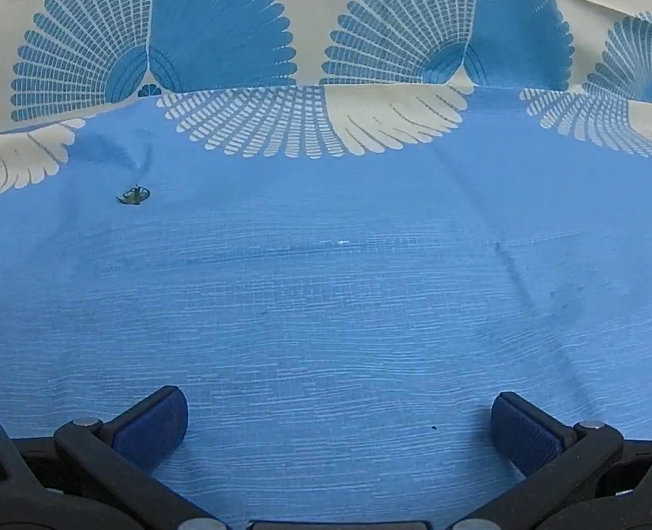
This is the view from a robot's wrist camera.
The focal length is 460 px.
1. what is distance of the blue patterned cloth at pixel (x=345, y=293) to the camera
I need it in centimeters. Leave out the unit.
19.4
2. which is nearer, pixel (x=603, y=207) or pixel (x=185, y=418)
pixel (x=185, y=418)
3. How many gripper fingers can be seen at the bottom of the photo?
Two gripper fingers can be seen.
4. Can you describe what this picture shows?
An open black gripper with dark blue pads is in front of a blue cloth with a cream and blue fan-like pattern along the top, and a small dark green object lies on the cloth at the upper left.
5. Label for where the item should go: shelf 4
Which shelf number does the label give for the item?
The label says shelf 4.
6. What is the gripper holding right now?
Nothing, it's open and empty.
